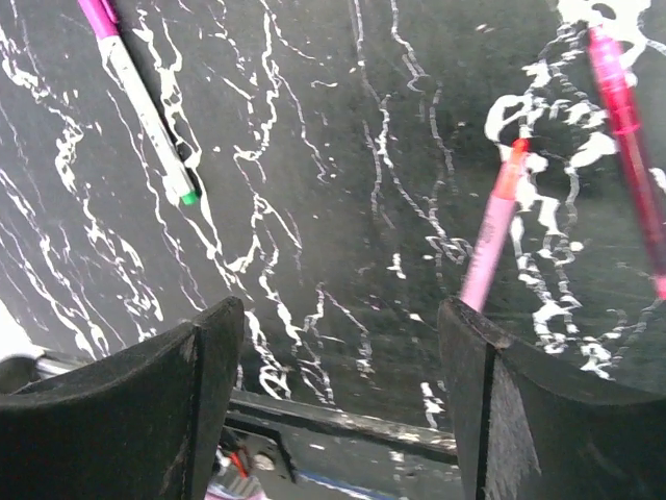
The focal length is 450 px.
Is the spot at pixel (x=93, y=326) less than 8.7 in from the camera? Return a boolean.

false

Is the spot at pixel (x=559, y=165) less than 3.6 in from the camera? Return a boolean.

false

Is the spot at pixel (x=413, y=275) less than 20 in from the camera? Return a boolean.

true

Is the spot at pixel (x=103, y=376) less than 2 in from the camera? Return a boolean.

false

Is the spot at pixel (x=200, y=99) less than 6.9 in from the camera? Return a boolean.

false

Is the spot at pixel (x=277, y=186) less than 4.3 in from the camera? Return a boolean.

false

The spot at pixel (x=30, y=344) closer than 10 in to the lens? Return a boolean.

false

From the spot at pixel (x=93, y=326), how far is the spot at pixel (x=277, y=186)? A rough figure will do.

around 12 in

